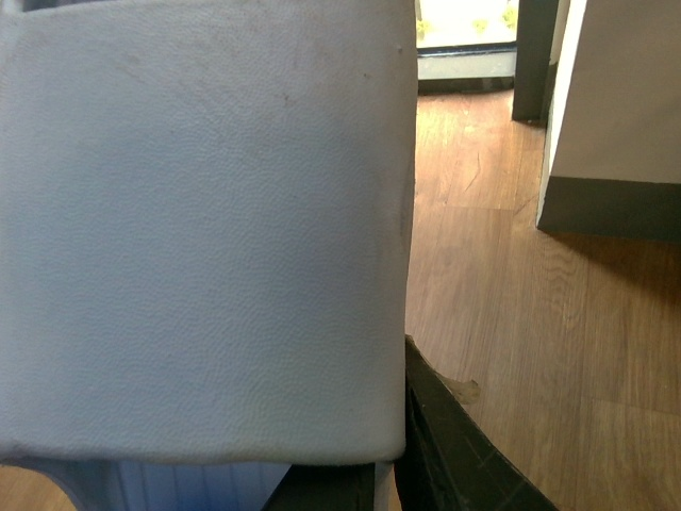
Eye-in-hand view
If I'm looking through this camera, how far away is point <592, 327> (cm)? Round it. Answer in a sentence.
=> Its depth is about 55 centimetres.
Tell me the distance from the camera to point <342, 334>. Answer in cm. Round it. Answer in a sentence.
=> It's roughly 6 centimetres from the lens.
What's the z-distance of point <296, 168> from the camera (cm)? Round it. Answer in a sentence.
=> I'd say 6 centimetres.
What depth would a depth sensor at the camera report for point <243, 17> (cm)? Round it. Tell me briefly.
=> Approximately 6 centimetres.
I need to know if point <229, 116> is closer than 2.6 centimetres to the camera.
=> no
